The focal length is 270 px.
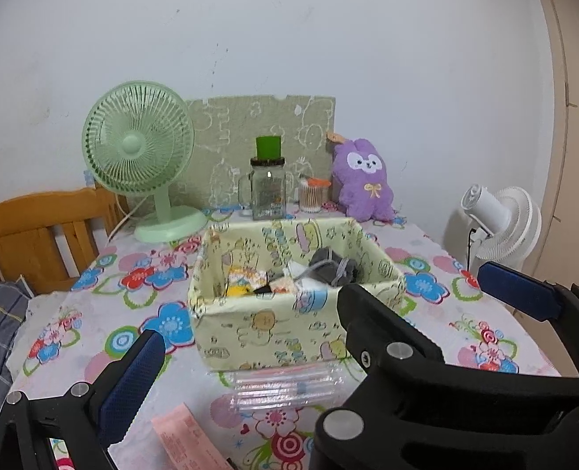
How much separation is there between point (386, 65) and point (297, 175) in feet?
1.332

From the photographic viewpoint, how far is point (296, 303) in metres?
0.213

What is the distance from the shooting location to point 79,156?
55.5cm

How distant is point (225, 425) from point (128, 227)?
0.554m

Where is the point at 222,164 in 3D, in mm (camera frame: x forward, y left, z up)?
(656, 167, 179)

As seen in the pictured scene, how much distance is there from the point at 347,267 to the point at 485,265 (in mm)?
180

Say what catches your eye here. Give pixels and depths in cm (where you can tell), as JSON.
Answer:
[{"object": "purple plush rabbit", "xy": [365, 180], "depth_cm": 59.8}, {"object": "pale yellow fabric box", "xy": [272, 335], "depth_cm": 22.4}, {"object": "wooden chair", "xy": [29, 233]}, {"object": "small cup", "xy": [312, 196], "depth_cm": 64.2}, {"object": "clear plastic pack", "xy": [285, 388]}, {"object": "green desk fan", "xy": [139, 154], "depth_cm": 39.6}]

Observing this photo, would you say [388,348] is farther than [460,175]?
No

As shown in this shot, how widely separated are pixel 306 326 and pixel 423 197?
0.719m

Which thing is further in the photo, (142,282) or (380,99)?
(380,99)

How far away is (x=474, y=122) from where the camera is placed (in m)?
0.700

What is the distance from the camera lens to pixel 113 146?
377mm

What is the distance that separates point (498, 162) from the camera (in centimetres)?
77.5

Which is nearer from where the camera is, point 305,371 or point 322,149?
point 305,371

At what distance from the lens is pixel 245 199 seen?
701 mm

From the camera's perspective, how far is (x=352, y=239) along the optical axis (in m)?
0.346

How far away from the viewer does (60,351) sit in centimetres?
23.4

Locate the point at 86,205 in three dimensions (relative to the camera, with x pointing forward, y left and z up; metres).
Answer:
(0.582, 0.542, 0.092)
